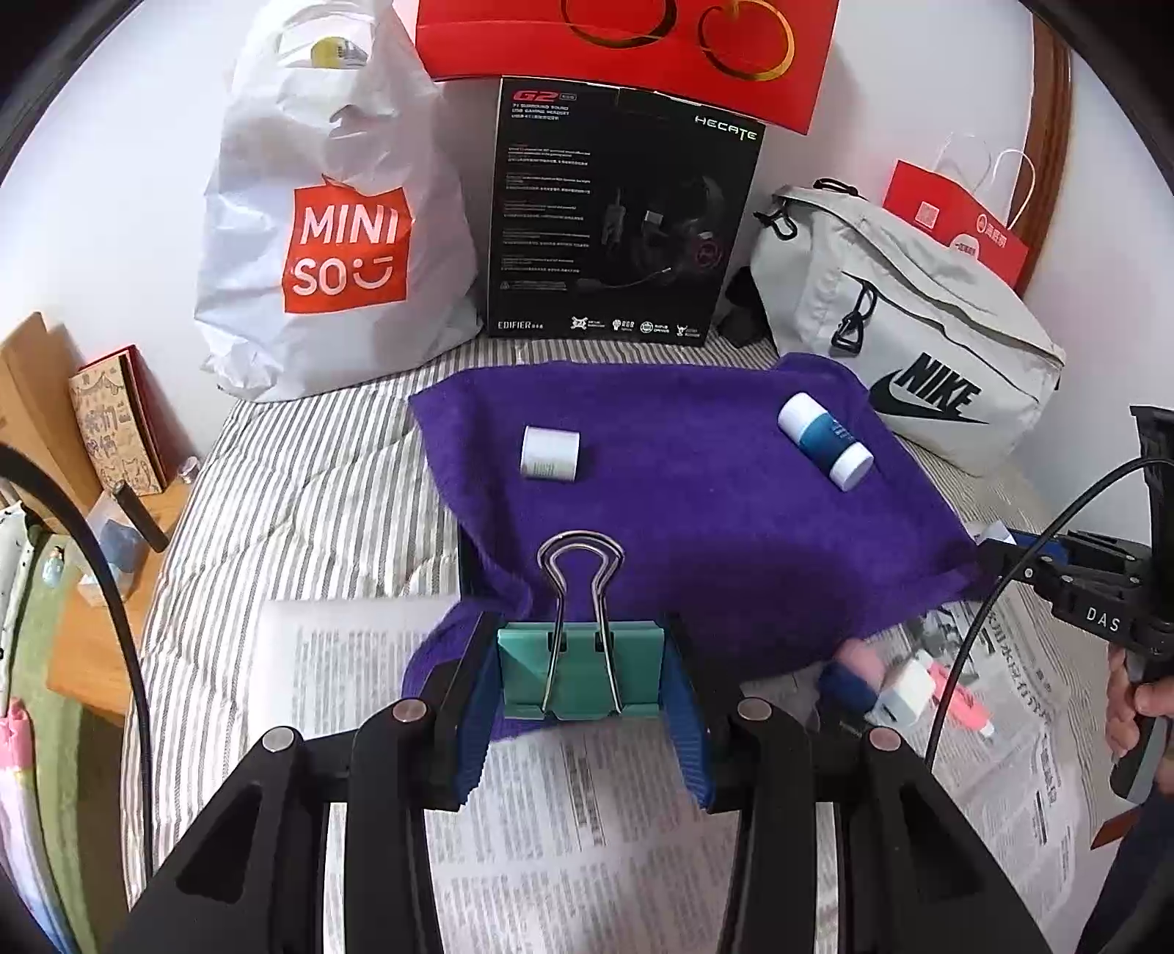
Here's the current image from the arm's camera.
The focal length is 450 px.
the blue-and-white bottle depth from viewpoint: 28.6 cm
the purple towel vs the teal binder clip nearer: the teal binder clip
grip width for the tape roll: 3.2 cm
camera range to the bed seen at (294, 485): 25.1 cm
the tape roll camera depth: 24.9 cm
